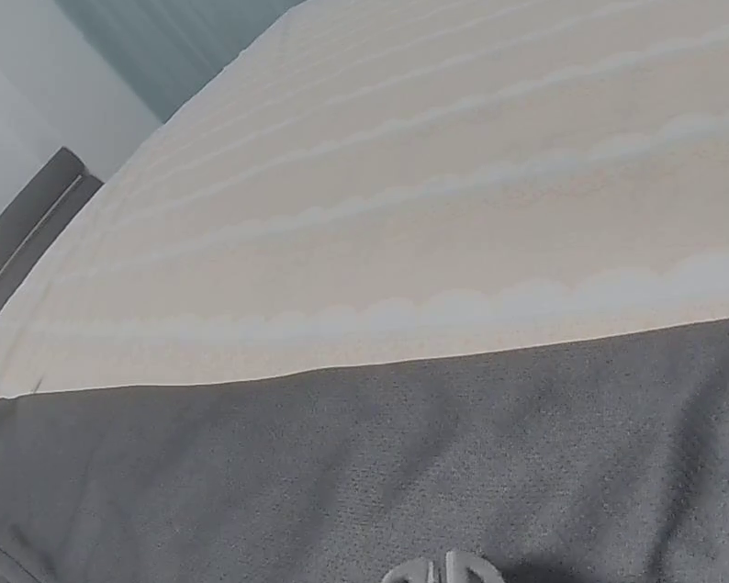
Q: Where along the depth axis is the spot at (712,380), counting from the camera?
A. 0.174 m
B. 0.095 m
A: B. 0.095 m
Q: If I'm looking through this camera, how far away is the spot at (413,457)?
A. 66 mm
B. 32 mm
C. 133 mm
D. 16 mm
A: C. 133 mm
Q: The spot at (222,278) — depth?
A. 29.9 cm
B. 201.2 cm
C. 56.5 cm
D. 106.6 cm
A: A. 29.9 cm
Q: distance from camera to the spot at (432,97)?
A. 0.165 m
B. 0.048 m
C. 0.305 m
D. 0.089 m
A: C. 0.305 m
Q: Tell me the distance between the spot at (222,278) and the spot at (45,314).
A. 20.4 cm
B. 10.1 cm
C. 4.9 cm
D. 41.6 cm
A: D. 41.6 cm
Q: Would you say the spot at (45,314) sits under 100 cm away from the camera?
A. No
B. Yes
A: B. Yes
